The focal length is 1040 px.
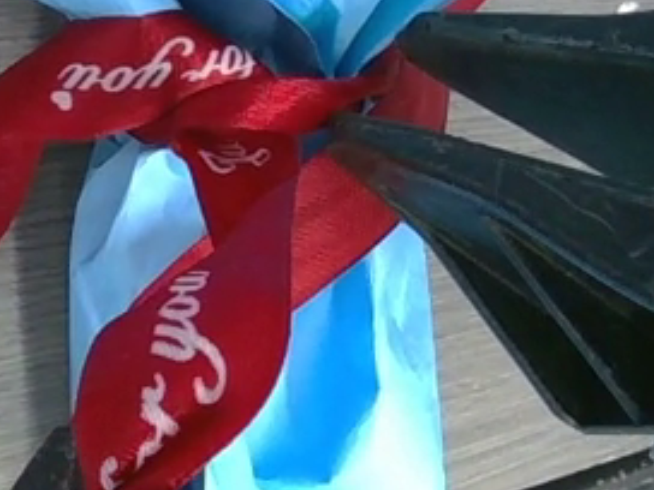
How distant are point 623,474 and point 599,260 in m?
0.337

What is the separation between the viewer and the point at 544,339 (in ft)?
0.725

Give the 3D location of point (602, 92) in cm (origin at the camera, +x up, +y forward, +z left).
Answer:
(2.7, 20.6, -4.8)

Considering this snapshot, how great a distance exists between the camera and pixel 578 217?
0.594 ft

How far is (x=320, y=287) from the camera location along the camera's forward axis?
0.236 m

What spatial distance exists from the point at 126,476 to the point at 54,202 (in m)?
0.166

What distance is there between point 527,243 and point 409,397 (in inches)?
3.13

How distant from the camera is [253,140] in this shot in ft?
0.684

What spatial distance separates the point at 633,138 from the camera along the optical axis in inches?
8.37

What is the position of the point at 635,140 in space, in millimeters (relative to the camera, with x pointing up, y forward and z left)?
(19, 213, -56)

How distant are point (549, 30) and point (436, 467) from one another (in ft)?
0.422

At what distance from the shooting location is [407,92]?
22.7 centimetres

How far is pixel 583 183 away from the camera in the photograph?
0.603ft

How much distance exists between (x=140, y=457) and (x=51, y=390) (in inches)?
7.18

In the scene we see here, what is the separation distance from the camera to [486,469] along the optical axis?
0.421 metres

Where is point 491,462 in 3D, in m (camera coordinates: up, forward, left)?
(-0.085, 0.422, -0.062)

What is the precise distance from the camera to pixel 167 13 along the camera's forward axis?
0.191 m
